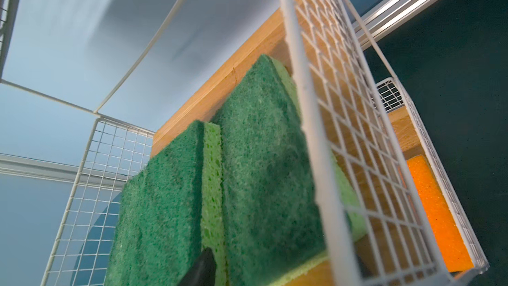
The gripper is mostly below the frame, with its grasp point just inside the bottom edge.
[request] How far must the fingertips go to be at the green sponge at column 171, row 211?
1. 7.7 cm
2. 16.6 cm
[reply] 1. 7.7 cm
